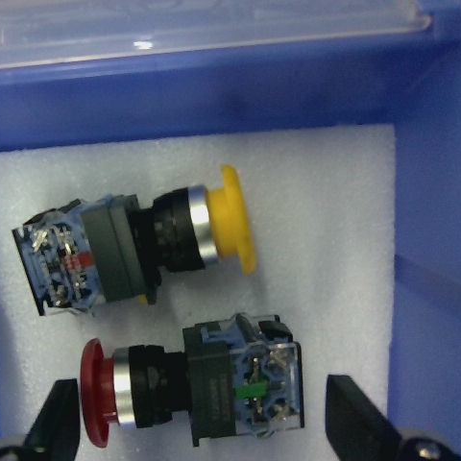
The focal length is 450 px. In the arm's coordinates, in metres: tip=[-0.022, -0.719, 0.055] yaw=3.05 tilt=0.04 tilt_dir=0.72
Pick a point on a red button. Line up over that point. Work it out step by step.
Red button: pixel (191, 394)
Spot straight below the gripper: (199, 391)
Error right in the picture: about -0.003 m
Error up in the picture: about 0.001 m
Picture right, in the arm's axes = (cos(yaw), sin(yaw)) = (cos(3.05), sin(3.05)) = (-0.996, 0.091)
Picture up, in the arm's axes = (-sin(yaw), cos(yaw)) = (-0.091, -0.996)
Move = error right * picture right + error up * picture up = -0.003 * (-0.996, 0.091) + 0.001 * (-0.091, -0.996) = (0.003, -0.001) m
Target = tip + move = (-0.022, -0.719) + (0.003, -0.001) = (-0.019, -0.720) m
Length of the move = sqrt(0.003^2 + (-0.001)^2) = 0.003 m
Lined up before the move (within 0.02 m)? 0.003 < 0.02, so yes
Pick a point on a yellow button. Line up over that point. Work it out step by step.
Yellow button: pixel (134, 250)
Spot straight below the gripper: (199, 391)
Error right in the picture: about -0.021 m
Error up in the picture: about 0.053 m
Picture right, in the arm's axes = (cos(yaw), sin(yaw)) = (cos(3.05), sin(3.05)) = (-0.996, 0.091)
Picture up, in the arm's axes = (-sin(yaw), cos(yaw)) = (-0.091, -0.996)
Move = error right * picture right + error up * picture up = -0.021 * (-0.996, 0.091) + 0.053 * (-0.091, -0.996) = (0.016, -0.055) m
Target = tip + move = (-0.022, -0.719) + (0.016, -0.055) = (-0.006, -0.774) m
Length of the move = sqrt(0.016^2 + (-0.055)^2) = 0.057 m
Lined up before the move (within 0.02 m)? 0.057 >= 0.02, so no
